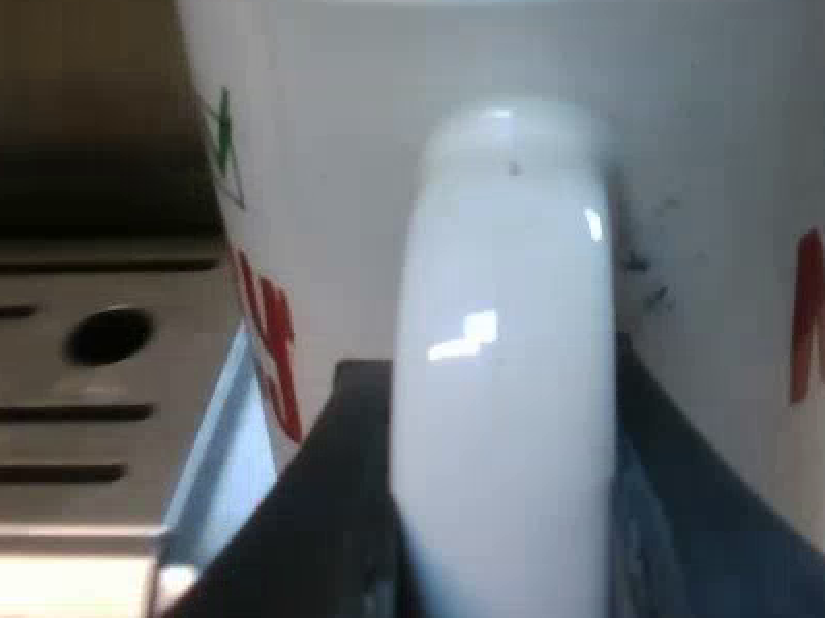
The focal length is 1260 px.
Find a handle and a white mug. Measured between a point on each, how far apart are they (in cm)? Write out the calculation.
Handle: pixel (503, 418), depth ≈ 9.0 cm
White mug: pixel (534, 42), depth ≈ 12.2 cm
Difference across the image ≈ 3.0 cm
Depth difference = 12.2 − 9.0 = 3.2 cm
Distance = √(difference across the image² + depth difference²) = √(3.0² + 3.2²) = 4.4 cm
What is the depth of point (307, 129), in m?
0.131
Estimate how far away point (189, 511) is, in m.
0.235
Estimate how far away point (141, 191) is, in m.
0.325
